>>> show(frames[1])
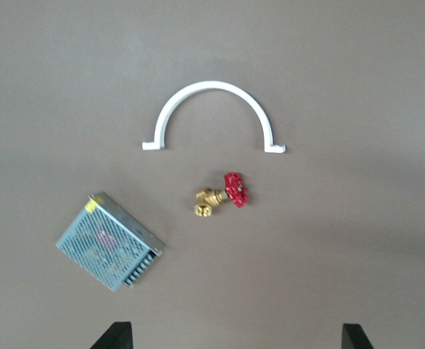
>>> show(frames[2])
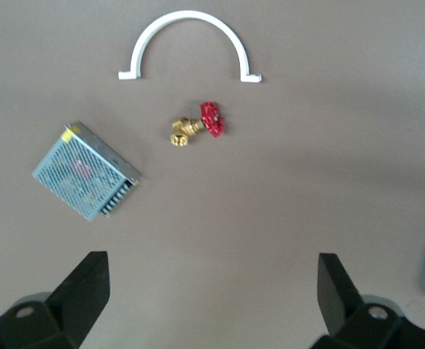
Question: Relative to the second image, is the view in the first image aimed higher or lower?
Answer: higher

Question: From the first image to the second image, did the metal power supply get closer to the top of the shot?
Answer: yes

